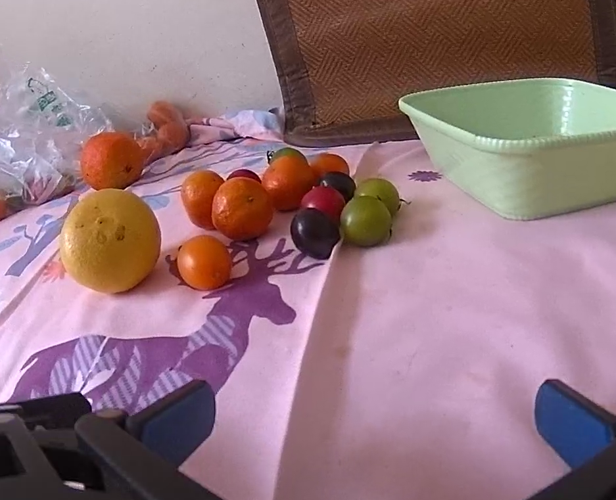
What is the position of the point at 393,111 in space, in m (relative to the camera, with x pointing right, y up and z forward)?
(0.090, 0.152, 0.515)

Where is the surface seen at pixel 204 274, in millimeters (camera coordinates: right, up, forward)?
(-56, -13, 263)

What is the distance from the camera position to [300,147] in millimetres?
501

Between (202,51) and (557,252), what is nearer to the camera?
(557,252)

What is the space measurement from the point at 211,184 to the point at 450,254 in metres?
0.163

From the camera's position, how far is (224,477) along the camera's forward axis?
0.161m

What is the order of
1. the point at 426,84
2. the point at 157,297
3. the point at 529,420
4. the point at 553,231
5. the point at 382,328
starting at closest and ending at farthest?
the point at 529,420
the point at 382,328
the point at 553,231
the point at 157,297
the point at 426,84

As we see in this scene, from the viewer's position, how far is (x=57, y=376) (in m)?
0.230

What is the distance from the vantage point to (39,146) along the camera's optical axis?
53.0 centimetres

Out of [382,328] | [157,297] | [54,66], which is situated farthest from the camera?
[54,66]

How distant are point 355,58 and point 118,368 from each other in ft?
1.373

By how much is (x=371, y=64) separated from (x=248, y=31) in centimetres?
15.4

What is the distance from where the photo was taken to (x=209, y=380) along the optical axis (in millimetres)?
207

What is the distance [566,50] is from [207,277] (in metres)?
0.431

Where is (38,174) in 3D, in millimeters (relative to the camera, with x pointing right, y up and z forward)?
(-318, 89, 509)

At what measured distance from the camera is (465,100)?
375mm

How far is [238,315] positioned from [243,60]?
0.412 metres

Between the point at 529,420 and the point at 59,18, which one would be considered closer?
the point at 529,420

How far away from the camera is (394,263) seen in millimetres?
253

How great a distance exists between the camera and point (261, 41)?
0.542 metres

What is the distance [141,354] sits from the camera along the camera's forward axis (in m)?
0.231

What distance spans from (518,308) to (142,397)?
17.3 centimetres

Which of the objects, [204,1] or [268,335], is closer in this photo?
[268,335]
